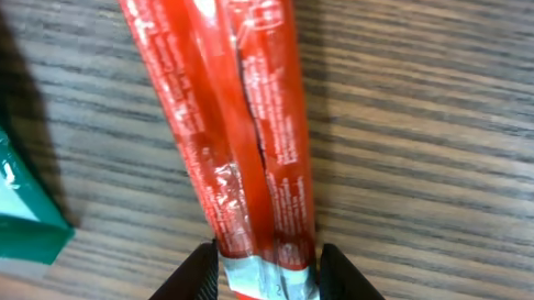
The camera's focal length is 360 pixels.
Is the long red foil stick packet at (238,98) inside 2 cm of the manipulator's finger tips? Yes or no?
No
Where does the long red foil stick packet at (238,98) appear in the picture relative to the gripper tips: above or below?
Above
